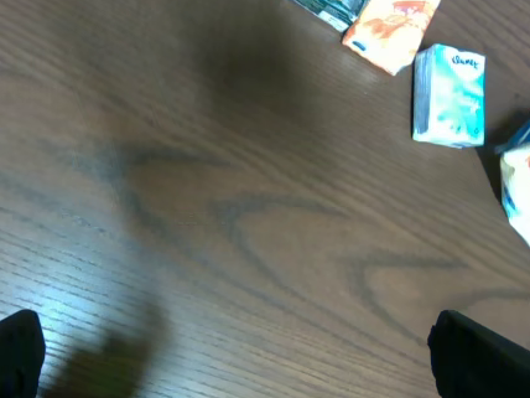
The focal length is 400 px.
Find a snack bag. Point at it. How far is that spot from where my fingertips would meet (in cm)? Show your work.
Where the fingertips would meet: pixel (228, 335), depth ≈ 9.5 cm
Snack bag: pixel (385, 32), depth ≈ 30.1 cm
Forward = object depth - fingertip depth = 30.1 - 9.5 = 20.6 cm
Right of the fingertips ≈ 11.6 cm
Down from the fingertips ≈ -15.4 cm
Total distance = √(forward² + right² + down²) = √(20.6² + 11.6² + (-15.4)²) = 28.2 cm
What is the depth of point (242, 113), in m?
0.29
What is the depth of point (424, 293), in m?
0.32
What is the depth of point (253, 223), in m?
0.29
